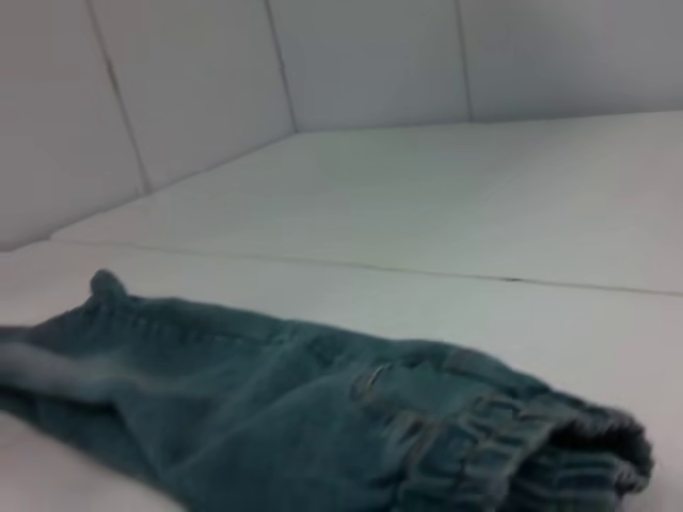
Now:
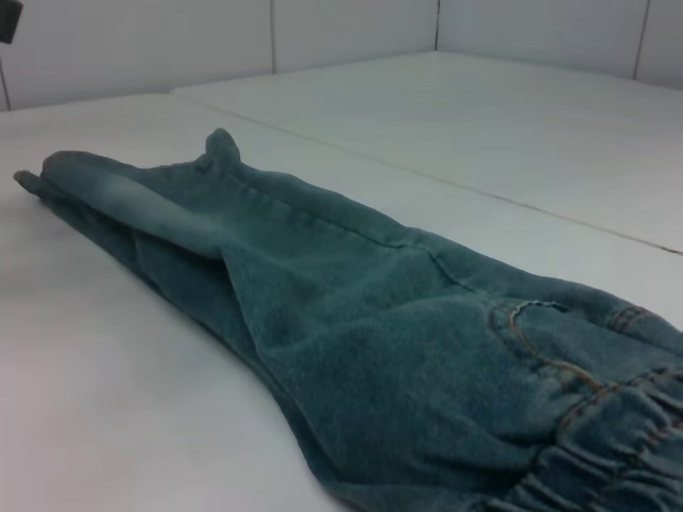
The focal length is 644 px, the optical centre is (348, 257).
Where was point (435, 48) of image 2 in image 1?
[295, 131]
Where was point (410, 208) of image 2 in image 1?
[290, 296]
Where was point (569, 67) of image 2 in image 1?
[414, 122]
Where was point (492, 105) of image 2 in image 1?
[352, 174]
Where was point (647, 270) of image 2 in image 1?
[492, 300]
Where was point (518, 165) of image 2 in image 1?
[379, 229]
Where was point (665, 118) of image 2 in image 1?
[499, 151]
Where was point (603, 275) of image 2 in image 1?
[457, 315]
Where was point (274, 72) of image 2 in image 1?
[148, 190]
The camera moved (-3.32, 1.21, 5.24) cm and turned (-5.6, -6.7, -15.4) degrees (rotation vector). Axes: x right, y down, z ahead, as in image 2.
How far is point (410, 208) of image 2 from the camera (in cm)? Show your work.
Same point in image 1: (290, 296)
Lens distortion: small
With the camera's turn undone = (290, 296) rotated by (5.6, 6.7, 15.4) degrees = (365, 227)
Disparity in x = 365 - 410 = -45 px
Pixels from centre = 365 - 348 = 17 px
Depth = (focal length × move right - pixels from centre × move ahead) / disparity = (644 × (-3.32) - 17 × 5.24) / (-45) = (-2138.08 - 89.08) / (-45) = -2227.16 / (-45) = 49.5 cm
